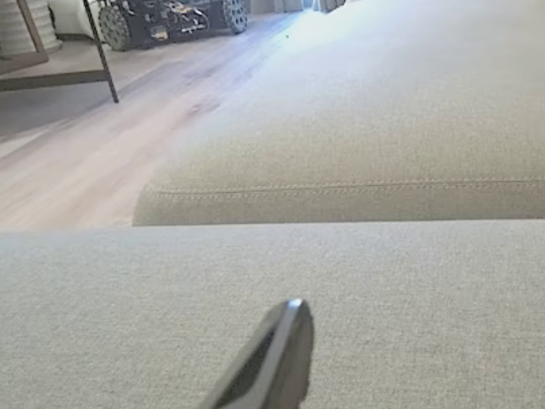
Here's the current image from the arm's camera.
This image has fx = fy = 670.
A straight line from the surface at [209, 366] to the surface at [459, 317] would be 0.135 m long.
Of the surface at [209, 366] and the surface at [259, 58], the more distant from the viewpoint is the surface at [259, 58].
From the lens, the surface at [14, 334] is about 0.436 m away.
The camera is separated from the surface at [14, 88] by 2.696 m.
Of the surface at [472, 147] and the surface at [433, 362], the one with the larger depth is the surface at [472, 147].
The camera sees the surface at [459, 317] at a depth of 0.350 m.
